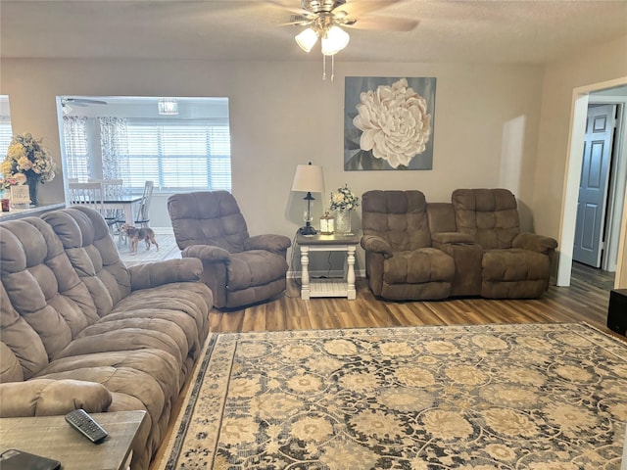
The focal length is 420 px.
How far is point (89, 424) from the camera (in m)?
1.276
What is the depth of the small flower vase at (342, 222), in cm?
452.7
